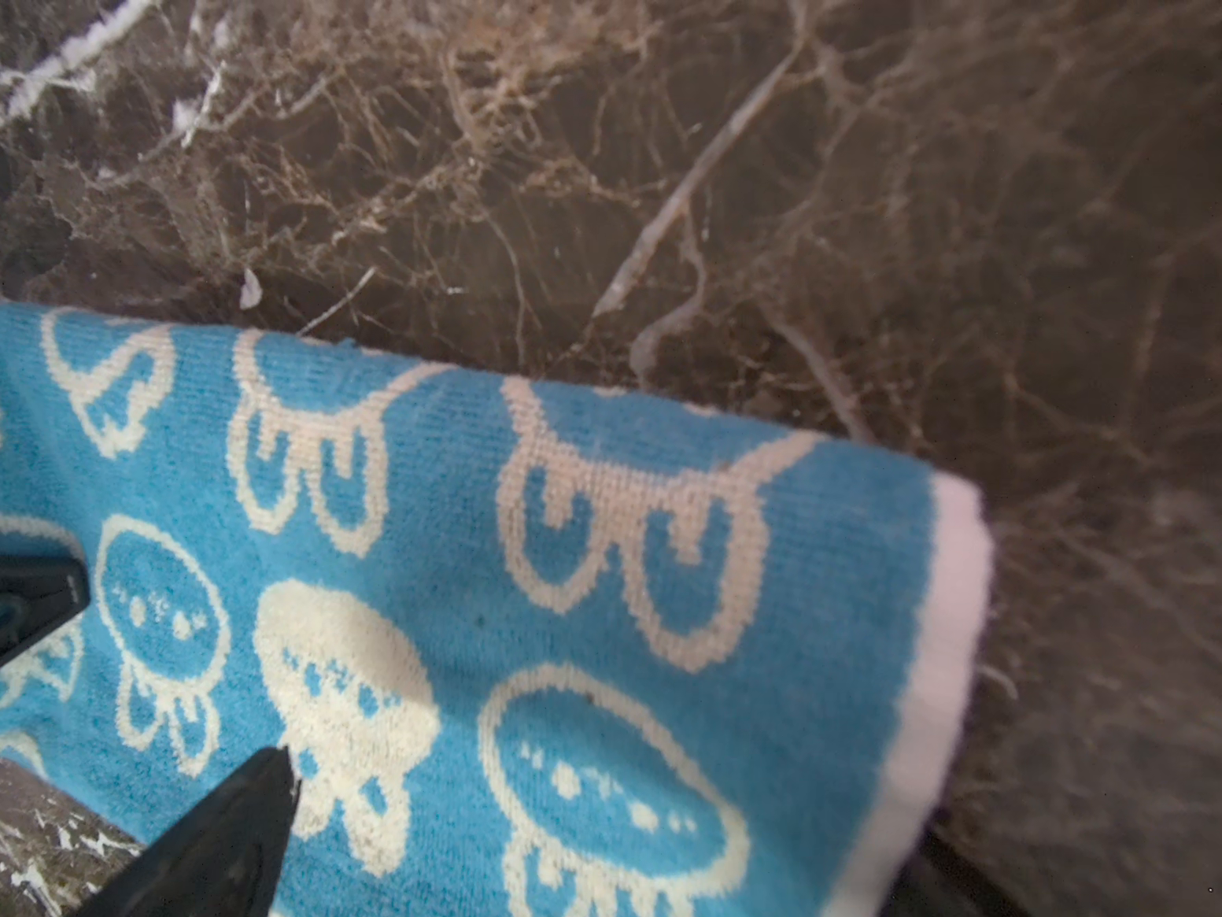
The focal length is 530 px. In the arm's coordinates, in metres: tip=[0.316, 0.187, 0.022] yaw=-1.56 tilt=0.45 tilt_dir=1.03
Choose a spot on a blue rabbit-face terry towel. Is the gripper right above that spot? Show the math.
Blue rabbit-face terry towel: at (592, 631)
Spot straight below the gripper: (549, 756)
Offset right in the image: about 0.009 m
Offset up in the image: about 0.028 m
Image right, in the arm's axes = (cos(yaw), sin(yaw)) = (cos(-1.56), sin(-1.56)) = (0.011, -1.000)
Image up, in the arm's axes = (-sin(yaw), cos(yaw)) = (1.000, 0.011)
Move = offset right * image right + offset up * image up = 0.009 * (0.011, -1.000) + 0.028 * (1.000, 0.011) = (0.028, -0.009) m
New position = tip + move = (0.316, 0.187) + (0.028, -0.009) = (0.344, 0.178) m
Distance to move = sqrt(0.028^2 + (-0.009)^2) = 0.029 m
Lined up (within 0.02 m)? 0.029 >= 0.02, so no
